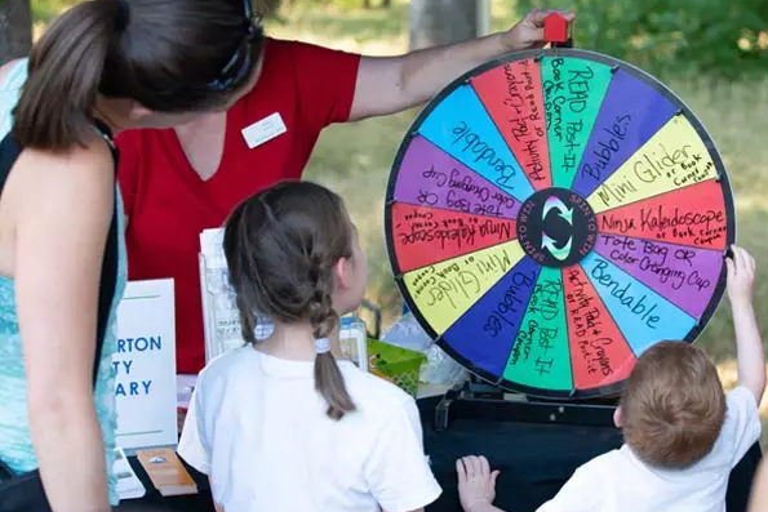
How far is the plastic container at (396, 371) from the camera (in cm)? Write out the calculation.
Edges: (367, 343), (425, 361)
Real size ≈ 11.6 cm
Size in the image = √((425 − 367)² + (361 − 343)²) = 61 px
Focal length ≈ 1260 px
Distance = focal length × real size ÷ size in the image = 1260 × 11.6 ÷ 61 = 239.6 cm
